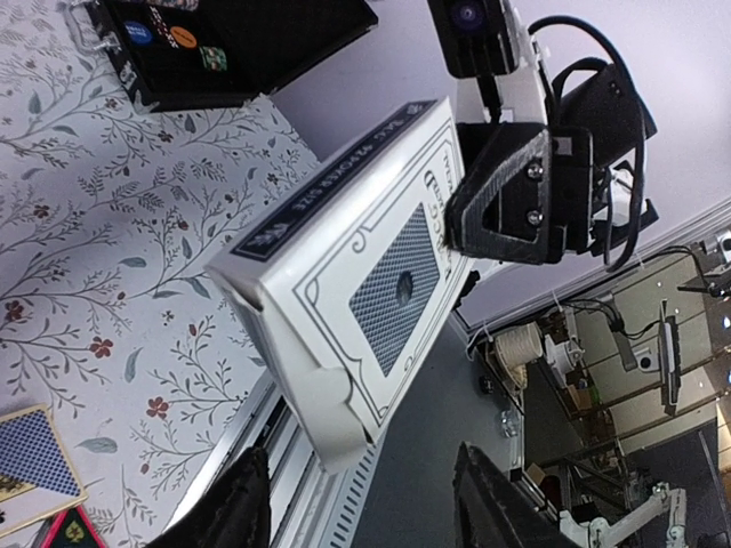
**Find the distance between the surface at (x=493, y=40) and the camera.**
14.6 centimeters

**I'm trying to tell which is farther from the camera, the surface at (x=199, y=102) or the surface at (x=161, y=199).**
the surface at (x=199, y=102)

**Along the viewing direction, how far away is the surface at (x=688, y=395)?**
351.6 centimeters

**Find out if the surface at (x=203, y=224) is farther than 30 centimeters from the camera**
yes

